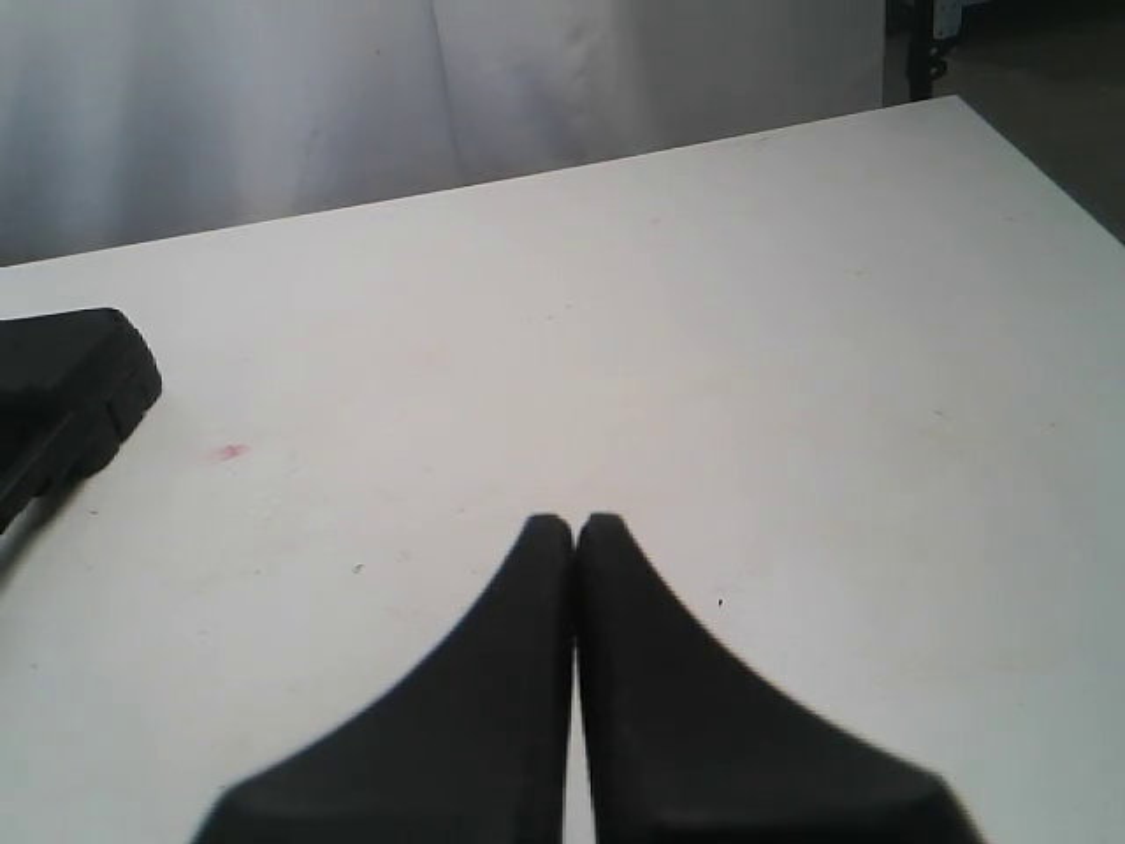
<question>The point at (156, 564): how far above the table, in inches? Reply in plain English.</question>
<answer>The point at (156, 564) is 0.0 inches above the table.</answer>
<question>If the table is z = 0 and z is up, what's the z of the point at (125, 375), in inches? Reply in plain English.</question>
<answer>Relative to the table, the height of the point at (125, 375) is 1.2 inches.</answer>
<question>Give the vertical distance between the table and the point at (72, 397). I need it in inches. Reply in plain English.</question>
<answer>Measured up from the table, the point at (72, 397) is at 1.8 inches.</answer>
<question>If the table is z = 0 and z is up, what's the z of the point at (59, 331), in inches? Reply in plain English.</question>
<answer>Measured up from the table, the point at (59, 331) is at 2.2 inches.</answer>
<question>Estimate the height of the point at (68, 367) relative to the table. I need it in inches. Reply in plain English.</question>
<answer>The point at (68, 367) is 2.2 inches above the table.</answer>
